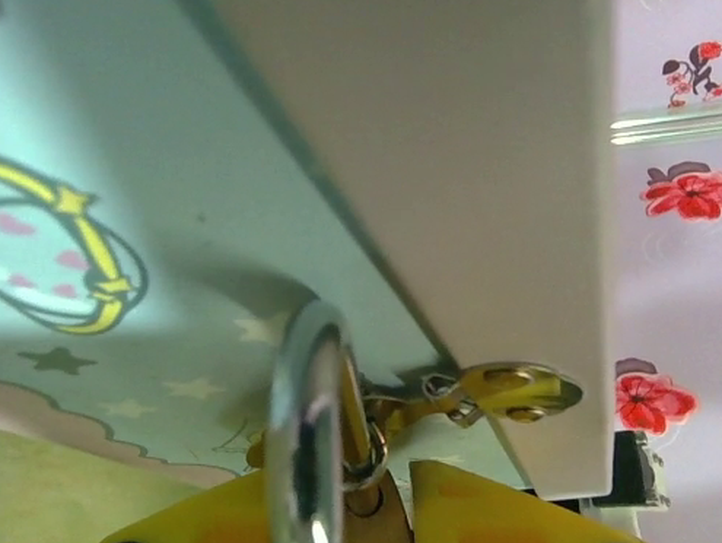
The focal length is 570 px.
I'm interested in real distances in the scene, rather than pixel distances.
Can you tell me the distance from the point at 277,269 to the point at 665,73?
780mm

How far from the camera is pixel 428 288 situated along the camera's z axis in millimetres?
64

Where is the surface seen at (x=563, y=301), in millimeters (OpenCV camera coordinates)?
(23, 3, 66)

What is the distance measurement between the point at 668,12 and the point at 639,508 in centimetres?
61.7

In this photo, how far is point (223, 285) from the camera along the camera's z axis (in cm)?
6.5

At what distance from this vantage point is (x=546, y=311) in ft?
0.222

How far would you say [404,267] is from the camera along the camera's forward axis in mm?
62

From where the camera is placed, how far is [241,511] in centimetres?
7.2

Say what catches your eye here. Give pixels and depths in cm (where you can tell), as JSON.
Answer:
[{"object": "small brass-gold padlock", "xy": [524, 390], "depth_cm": 8.2}, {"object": "pastel cartoon-print tin", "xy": [76, 142]}]

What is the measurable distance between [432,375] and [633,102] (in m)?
0.790

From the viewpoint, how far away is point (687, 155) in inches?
29.47

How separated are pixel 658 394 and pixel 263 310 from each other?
697 millimetres

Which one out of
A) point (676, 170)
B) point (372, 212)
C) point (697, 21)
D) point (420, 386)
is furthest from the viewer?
point (676, 170)

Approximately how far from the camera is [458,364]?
7.6cm

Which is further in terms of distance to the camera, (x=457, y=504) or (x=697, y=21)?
(x=697, y=21)

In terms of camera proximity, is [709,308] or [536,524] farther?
[709,308]

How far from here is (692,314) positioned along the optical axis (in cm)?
67.3

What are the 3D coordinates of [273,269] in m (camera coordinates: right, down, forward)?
(-0.009, 0.000, 0.062)
